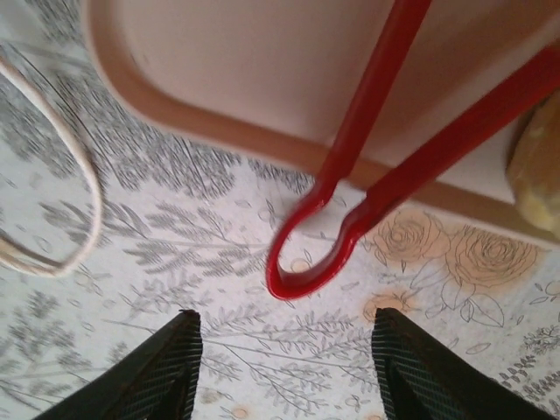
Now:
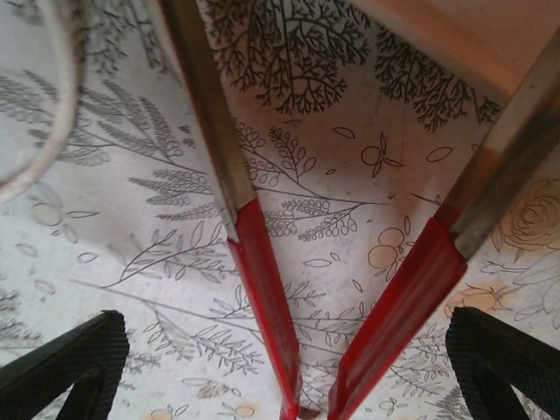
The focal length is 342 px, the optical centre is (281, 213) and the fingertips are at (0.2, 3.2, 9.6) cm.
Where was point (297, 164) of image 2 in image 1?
[220, 228]
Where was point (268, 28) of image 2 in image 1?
[179, 154]
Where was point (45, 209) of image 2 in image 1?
[81, 276]
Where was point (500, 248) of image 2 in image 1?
[386, 263]
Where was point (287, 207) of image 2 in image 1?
[223, 256]
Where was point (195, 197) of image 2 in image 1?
[165, 257]
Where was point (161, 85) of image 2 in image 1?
[130, 195]
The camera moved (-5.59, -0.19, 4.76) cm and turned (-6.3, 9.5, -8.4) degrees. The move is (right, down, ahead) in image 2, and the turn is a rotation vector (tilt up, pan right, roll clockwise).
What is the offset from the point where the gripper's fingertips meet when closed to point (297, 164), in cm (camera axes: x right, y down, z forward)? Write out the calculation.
Match in image 1: (220, 228)
Lens distortion: small
Corrected for the turn = (220, 228) rotated by (6.3, -9.5, 8.4) degrees = (160, 176)
Parallax in x = 160 - 297 = -137 px
Pixels from centre = 160 - 281 = -121 px
Depth = (focal length × move right - pixels from centre × move ahead) / parallax = (342 × (-5.59) - (-121) × 4.76) / (-137) = (-1911.78 - (-575.96)) / (-137) = -1335.82 / (-137) = 9.8 cm
Right of the camera = (x - centre x) × depth / focal length = (297 - 281) × 9.8 / 342 = 0.5 cm
Down from the camera = (y - centre y) × depth / focal length = (164 - 213) × 9.8 / 342 = -1.4 cm
Offset = (right, down, depth) - fingertips = (0.5, -1.4, 9.8) - (0.2, 3.2, 9.6) = (0.3, -4.6, 0.2) cm
Would the fingertips close on that exact spot? no
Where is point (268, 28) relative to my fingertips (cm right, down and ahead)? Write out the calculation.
Match in image 1: (179, 154)
Lens distortion: small
Corrected for the turn = (179, 154) rotated by (6.3, -9.5, 8.4) degrees = (123, 89)
Parallax in x = 123 - 268 = -145 px
Pixels from centre = 123 - 281 = -158 px
Depth = (focal length × move right - pixels from centre × move ahead) / parallax = (342 × (-5.59) - (-158) × 4.76) / (-145) = (-1911.78 - (-752.08)) / (-145) = -1159.7 / (-145) = 8.0 cm
Right of the camera = (x - centre x) × depth / focal length = (268 - 281) × 8.0 / 342 = -0.3 cm
Down from the camera = (y - centre y) × depth / focal length = (28 - 213) × 8.0 / 342 = -4.3 cm
Offset = (right, down, depth) - fingertips = (-0.3, -4.3, 8.0) - (0.2, 3.2, 9.6) = (-0.5, -7.5, -1.6) cm
Would the fingertips close on that exact spot? no
